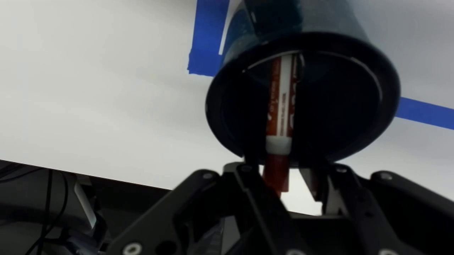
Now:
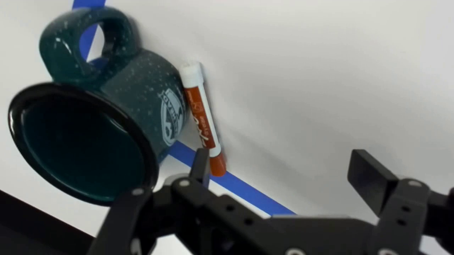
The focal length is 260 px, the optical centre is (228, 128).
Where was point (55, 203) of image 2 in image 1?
hidden
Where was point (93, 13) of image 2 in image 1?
out of view
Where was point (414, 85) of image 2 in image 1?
out of view
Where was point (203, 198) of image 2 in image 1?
on the gripper
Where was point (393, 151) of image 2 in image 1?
out of view
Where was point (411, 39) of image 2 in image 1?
out of view
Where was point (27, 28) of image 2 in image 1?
[155, 18]
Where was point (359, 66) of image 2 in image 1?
out of view
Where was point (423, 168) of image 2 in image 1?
out of view
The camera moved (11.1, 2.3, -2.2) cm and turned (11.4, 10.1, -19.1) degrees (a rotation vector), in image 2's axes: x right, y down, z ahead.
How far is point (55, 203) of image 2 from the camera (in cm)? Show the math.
Match in image 1: hidden, so can't triangulate
Depth by eye ≈ 37.2 cm
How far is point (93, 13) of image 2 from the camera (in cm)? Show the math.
Match in image 1: out of view, so can't triangulate
Depth by eye ≈ 16.9 cm
